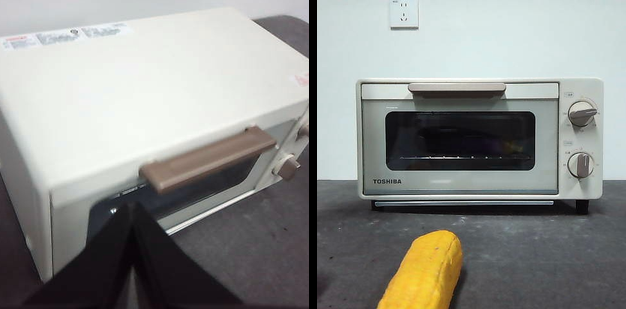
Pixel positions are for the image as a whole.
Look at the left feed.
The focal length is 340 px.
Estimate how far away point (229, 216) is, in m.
0.488
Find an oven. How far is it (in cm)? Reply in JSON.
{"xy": [142, 92], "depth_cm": 32.4}
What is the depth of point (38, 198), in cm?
25.0
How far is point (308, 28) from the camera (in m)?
1.035
